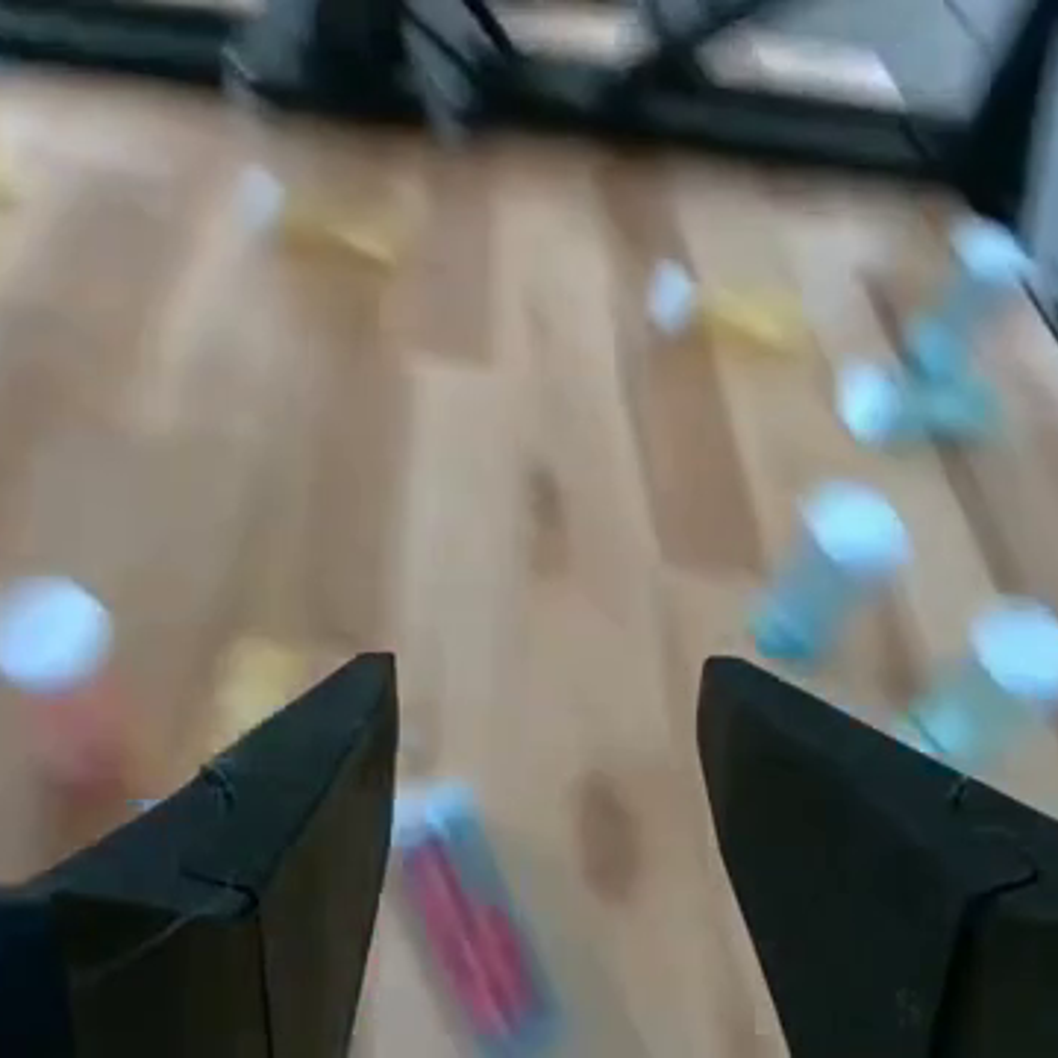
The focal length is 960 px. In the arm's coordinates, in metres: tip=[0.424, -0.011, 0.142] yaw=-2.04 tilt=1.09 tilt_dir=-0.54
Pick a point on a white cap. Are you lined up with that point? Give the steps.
White cap: pixel (1033, 659)
Where the gripper would land if lowered straight down: (440, 1055)
Gap right in the picture ≈ 0.148 m
Gap up in the picture ≈ 0.083 m
Picture right, in the arm's axes = (cos(yaw), sin(yaw)) = (cos(-2.04), sin(-2.04)) = (-0.452, -0.892)
Picture up, in the arm's axes = (-sin(yaw), cos(yaw)) = (0.892, -0.452)
Move = gap right × picture right + gap up × picture up = 0.148 × (-0.452, -0.892) + 0.083 × (0.892, -0.452) = (0.007, -0.170) m
New position = tip + move = (0.424, -0.011) + (0.007, -0.170) = (0.431, -0.181) m
Distance to move = √(0.007² + (-0.170)²) = 0.170 m
Lined up (within 0.02 m)? 0.170 ≥ 0.02, so no
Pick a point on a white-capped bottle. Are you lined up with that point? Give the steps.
White-capped bottle: pixel (856, 545)
Where the gripper would land if lowered straight down: (440, 1055)
Gap right in the picture ≈ 0.109 m
Gap up in the picture ≈ 0.119 m
Picture right, in the arm's axes = (cos(yaw), sin(yaw)) = (cos(-2.04), sin(-2.04)) = (-0.452, -0.892)
Picture up, in the arm's axes = (-sin(yaw), cos(yaw)) = (0.892, -0.452)
Move = gap right × picture right + gap up × picture up = 0.109 × (-0.452, -0.892) + 0.119 × (0.892, -0.452) = (0.057, -0.151) m
New position = tip + move = (0.424, -0.011) + (0.057, -0.151) = (0.481, -0.162) m
Distance to move = √(0.057² + (-0.151)²) = 0.161 m
Lined up (within 0.02 m)? 0.161 ≥ 0.02, so no
